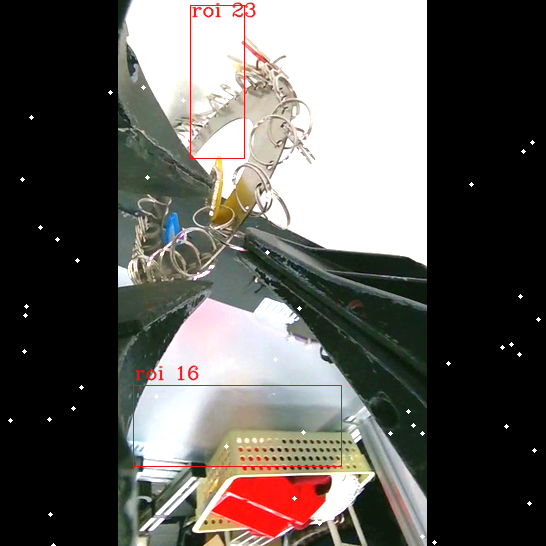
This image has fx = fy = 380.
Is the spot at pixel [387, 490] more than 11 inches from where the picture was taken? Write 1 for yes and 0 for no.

1

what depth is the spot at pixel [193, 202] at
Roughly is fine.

The distance from the camera to the spot at pixel [193, 202] comes out to 15 inches.

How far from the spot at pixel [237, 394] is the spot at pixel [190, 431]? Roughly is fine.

A string stretched from the spot at pixel [190, 431] to the spot at pixel [237, 394] would measure 5 inches.

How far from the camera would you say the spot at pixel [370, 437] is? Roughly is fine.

The spot at pixel [370, 437] lies at roughly 29 inches from the camera.

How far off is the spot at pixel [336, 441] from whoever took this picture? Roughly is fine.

Looking through the camera, the spot at pixel [336, 441] is about 29 inches away.

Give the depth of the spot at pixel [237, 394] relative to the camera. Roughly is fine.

Relative to the camera, the spot at pixel [237, 394] sits at a depth of 25 inches.

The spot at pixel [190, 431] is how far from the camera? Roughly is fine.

Along the camera's viewing axis, the spot at pixel [190, 431] is 26 inches out.

